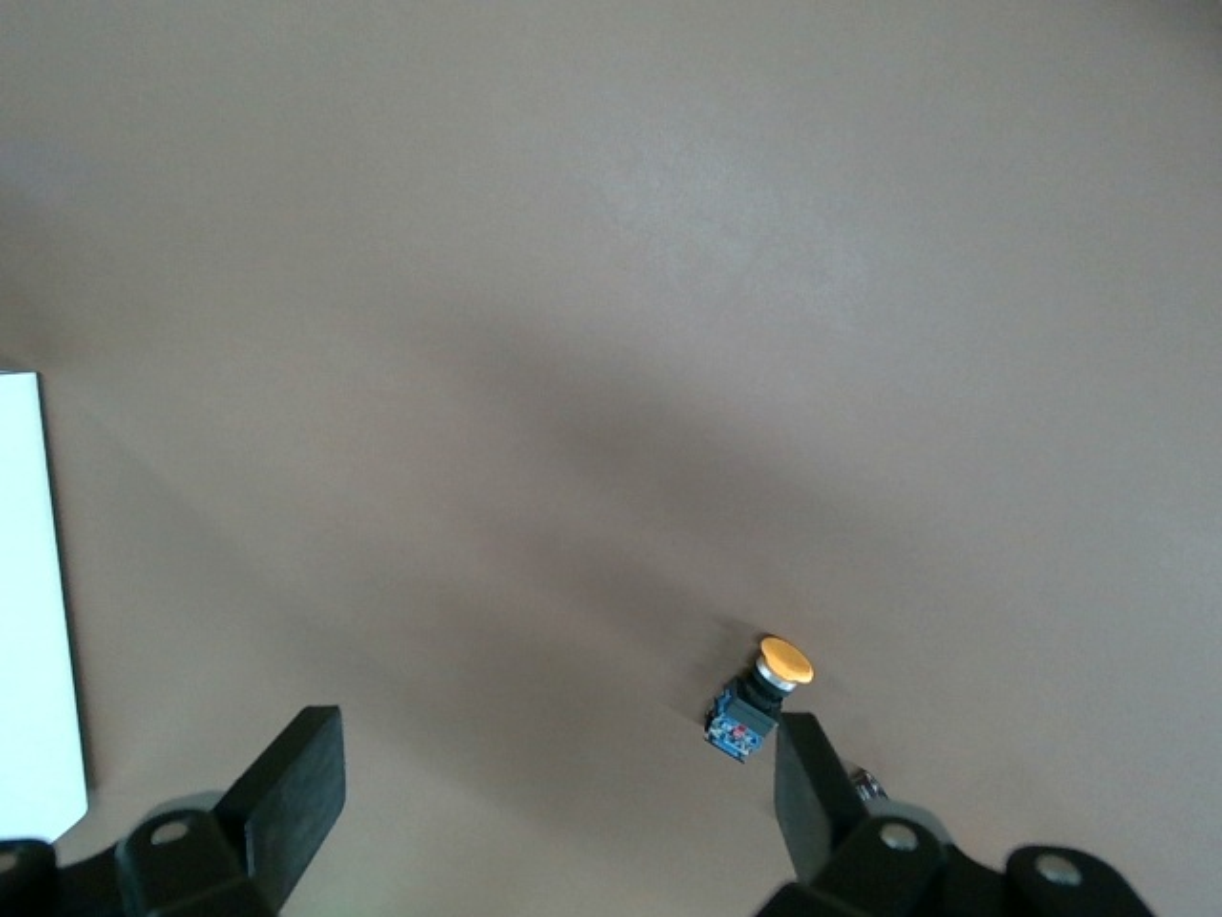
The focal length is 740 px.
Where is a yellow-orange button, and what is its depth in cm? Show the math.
Pixel: (762, 690)
Edge pixels: (718, 748), (795, 646)
Size in pixels = sqrt((795 - 718)^2 + (748 - 646)^2) = 128 px
Real size: about 8.6 cm
Depth = focal length * real size / size in pixels = 740 * 8.6 / 128 = 49.7 cm
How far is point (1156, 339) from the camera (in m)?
0.437
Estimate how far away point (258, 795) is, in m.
0.117
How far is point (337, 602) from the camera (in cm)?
53.3
